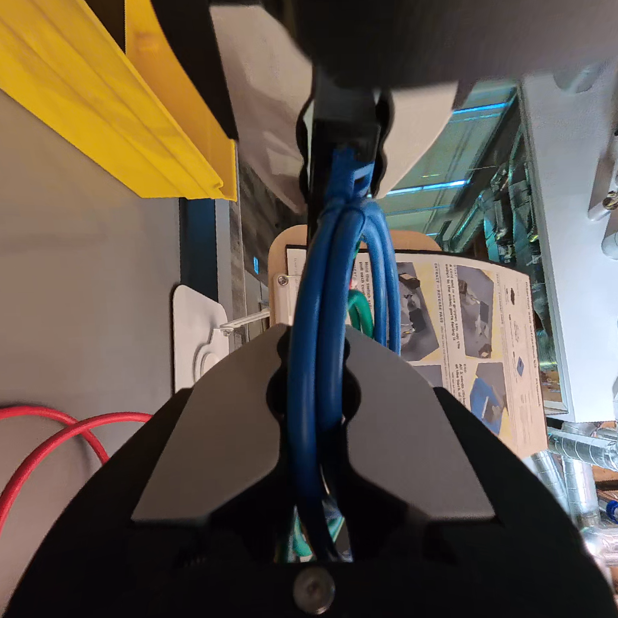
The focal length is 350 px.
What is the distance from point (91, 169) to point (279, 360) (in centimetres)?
31.6

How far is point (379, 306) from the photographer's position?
0.503ft

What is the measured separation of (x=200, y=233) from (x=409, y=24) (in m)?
0.53

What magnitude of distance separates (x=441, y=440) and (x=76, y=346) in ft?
0.96

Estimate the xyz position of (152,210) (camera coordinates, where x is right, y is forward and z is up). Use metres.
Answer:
(-0.177, 0.416, 0.106)

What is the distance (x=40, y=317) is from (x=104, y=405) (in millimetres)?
89

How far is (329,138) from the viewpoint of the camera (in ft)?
0.43

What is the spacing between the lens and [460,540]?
2.18 inches

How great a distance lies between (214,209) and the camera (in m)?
0.60

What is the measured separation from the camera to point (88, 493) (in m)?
0.07

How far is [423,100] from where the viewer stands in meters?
0.13

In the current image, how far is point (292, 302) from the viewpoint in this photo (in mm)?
399

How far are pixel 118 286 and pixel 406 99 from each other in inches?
12.03

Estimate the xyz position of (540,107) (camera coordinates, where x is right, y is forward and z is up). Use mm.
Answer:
(1820, 2887, 1540)

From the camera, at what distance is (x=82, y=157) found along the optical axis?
318mm

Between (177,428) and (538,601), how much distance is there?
2.97 inches

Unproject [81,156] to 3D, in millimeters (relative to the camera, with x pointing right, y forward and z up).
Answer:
(-192, 318, 125)

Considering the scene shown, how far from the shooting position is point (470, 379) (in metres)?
0.44
